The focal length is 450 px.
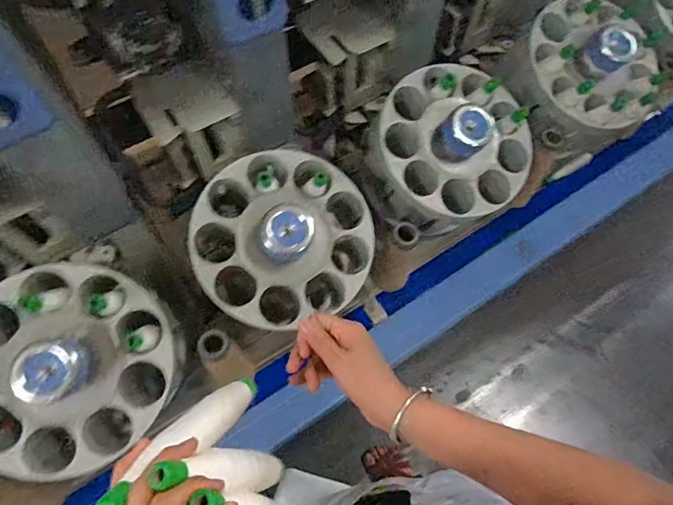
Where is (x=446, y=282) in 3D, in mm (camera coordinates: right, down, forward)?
(302, 83, 1241)

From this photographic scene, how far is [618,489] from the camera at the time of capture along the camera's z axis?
0.303 metres

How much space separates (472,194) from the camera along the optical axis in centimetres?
67.8

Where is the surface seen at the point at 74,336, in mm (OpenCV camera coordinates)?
(-309, 99, 542)

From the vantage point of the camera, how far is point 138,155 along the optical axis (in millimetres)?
770

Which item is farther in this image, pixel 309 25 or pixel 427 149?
pixel 309 25

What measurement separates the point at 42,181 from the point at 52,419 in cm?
36.3

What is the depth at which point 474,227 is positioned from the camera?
1.146 meters

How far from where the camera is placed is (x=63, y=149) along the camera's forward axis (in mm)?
706

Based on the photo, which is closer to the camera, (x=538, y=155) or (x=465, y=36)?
(x=538, y=155)

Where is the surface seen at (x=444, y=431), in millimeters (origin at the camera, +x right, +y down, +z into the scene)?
(86, 142, 357)

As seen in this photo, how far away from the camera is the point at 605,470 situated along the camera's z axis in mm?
316

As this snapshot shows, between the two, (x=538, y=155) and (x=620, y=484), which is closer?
(x=620, y=484)

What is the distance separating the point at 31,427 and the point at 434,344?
0.990 metres

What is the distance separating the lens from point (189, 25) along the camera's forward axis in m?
0.588

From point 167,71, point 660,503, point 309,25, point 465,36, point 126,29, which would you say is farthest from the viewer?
point 465,36

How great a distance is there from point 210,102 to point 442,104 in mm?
348

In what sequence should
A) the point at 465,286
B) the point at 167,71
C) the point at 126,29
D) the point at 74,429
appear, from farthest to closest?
the point at 465,286 → the point at 167,71 → the point at 126,29 → the point at 74,429

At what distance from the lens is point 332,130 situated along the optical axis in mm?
935

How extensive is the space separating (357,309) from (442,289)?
0.941 feet

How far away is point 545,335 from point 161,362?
1090 millimetres

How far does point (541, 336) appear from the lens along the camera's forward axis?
1289mm

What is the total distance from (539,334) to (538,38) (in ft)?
2.815
